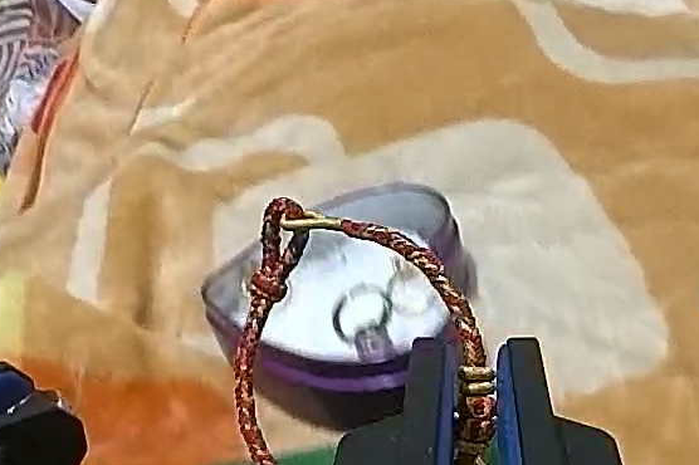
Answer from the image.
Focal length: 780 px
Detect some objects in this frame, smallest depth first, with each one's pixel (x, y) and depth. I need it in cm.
purple jewelry box: [367, 388], 23.3 cm
silver ring: [371, 339], 24.2 cm

